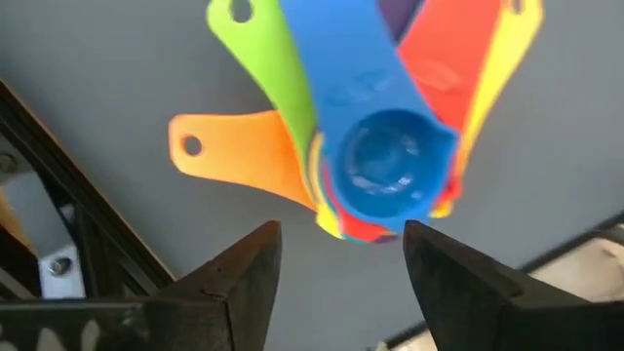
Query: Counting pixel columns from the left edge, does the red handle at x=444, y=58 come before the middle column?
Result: No.
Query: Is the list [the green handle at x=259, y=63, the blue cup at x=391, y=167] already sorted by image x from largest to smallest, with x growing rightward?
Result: No.
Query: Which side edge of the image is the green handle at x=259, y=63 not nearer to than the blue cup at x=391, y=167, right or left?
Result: Right.
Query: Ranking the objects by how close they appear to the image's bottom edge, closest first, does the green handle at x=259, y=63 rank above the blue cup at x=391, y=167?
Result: No.
